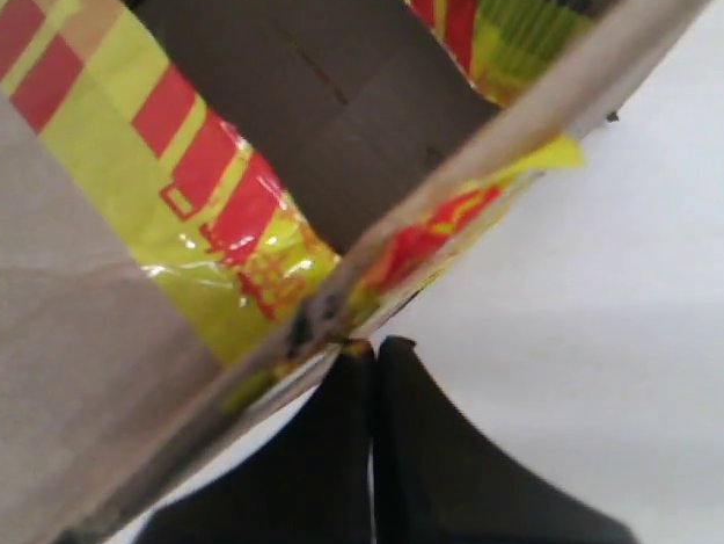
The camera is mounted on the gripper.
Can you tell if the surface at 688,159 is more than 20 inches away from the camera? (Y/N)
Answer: N
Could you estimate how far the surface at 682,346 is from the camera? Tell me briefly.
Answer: 10.2 inches, roughly.
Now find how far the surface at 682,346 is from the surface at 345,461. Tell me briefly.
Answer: 9.3 inches or so.
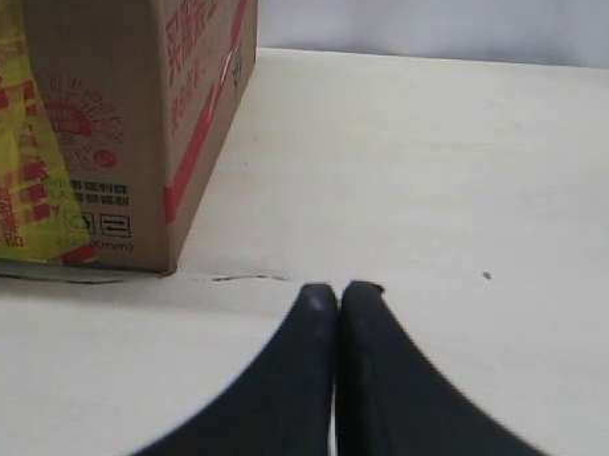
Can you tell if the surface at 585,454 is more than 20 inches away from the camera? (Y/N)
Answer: N
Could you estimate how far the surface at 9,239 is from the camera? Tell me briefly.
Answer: 15.2 inches, roughly.
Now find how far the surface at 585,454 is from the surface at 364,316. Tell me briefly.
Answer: 10.2 inches or so.
